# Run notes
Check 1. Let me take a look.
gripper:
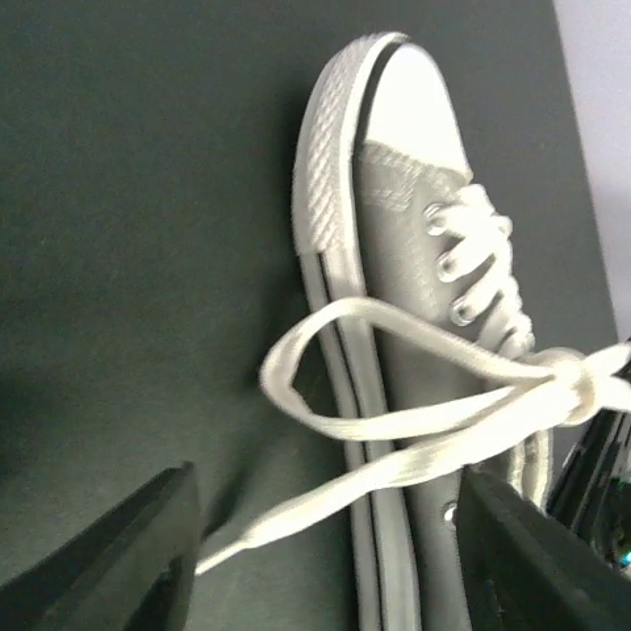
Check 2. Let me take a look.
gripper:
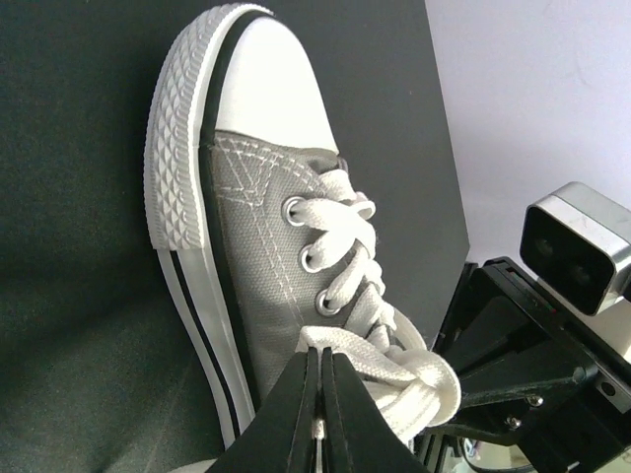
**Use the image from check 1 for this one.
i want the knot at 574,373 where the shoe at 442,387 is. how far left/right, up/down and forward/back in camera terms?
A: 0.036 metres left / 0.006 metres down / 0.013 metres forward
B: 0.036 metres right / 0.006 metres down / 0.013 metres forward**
A

